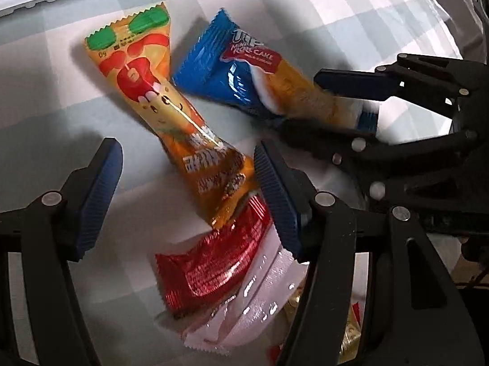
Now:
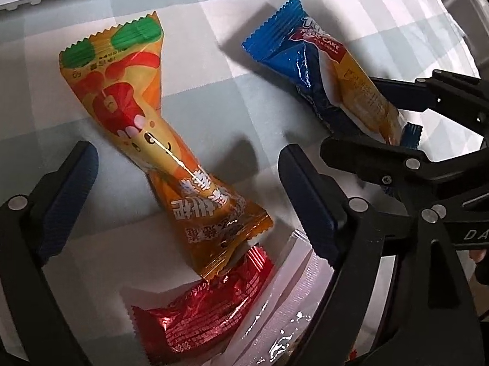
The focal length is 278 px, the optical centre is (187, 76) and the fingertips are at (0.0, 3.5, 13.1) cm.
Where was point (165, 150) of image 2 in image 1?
[178, 110]
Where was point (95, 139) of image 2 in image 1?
[116, 113]
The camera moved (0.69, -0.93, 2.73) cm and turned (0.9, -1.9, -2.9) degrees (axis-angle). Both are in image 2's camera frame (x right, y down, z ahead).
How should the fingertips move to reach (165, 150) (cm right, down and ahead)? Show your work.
Match in image 1: (178, 110)
Lens distortion: small
With the camera's turn undone = (178, 110) rotated by (-0.9, 1.9, 2.9) degrees = (185, 114)
Disparity in y = 114 - 150 = -36 px
Pixels from centre = 114 - 76 = 38 px
Depth = (focal length × move down - pixels from centre × move ahead) / disparity = (278 × (-0.93) - 38 × 2.73) / (-36) = (-258.54 - 103.74) / (-36) = -362.28 / (-36) = 10.1 cm
Right of the camera = (x - centre x) × depth / focal length = (165 - 187) × 10.1 / 278 = -0.8 cm
Down from the camera = (y - centre y) × depth / focal length = (150 - 76) × 10.1 / 278 = 2.7 cm
Offset = (right, down, depth) - fingertips = (-0.8, 2.7, 10.1) - (0.0, 3.5, 13.1) = (-0.8, -0.8, -3.0) cm
Would closing now pinch that exact spot? maybe
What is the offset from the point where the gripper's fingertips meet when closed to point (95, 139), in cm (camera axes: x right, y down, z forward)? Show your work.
Match in image 1: (116, 113)
Lens distortion: too large to triangulate
Estimated depth ≈ 12.3 cm
Right of the camera ≈ -4.3 cm
Down from the camera ≈ 3.0 cm
Offset = (right, down, depth) - fingertips = (-4.3, 3.0, 12.3) - (0.0, 3.5, 13.1) = (-4.3, -0.5, -0.8) cm
Would closing now pinch that exact spot? maybe
